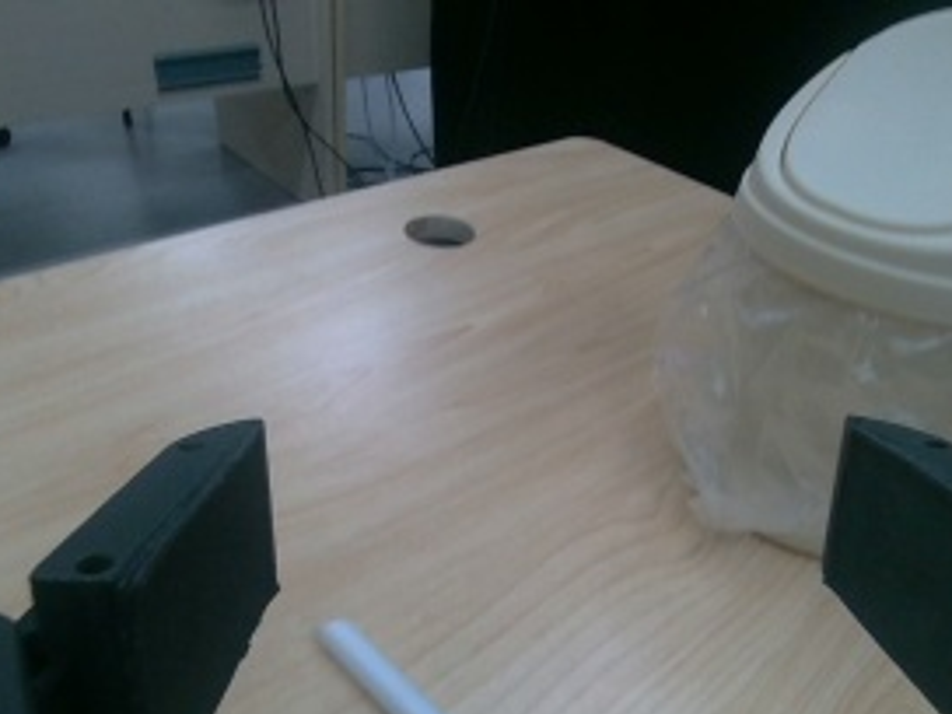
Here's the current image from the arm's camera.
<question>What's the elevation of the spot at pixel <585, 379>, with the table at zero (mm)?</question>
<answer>0</answer>
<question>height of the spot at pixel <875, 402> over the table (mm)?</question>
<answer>93</answer>
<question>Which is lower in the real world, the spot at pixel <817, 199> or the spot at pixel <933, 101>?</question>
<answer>spot at pixel <817, 199></answer>
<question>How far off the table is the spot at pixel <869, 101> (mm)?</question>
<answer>168</answer>
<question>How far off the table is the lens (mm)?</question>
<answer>240</answer>
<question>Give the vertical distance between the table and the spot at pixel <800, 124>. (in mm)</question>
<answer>156</answer>
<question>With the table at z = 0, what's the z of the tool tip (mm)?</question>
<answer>162</answer>
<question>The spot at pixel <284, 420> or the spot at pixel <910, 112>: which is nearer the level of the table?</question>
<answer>spot at pixel <284, 420></answer>
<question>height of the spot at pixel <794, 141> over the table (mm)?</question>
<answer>152</answer>
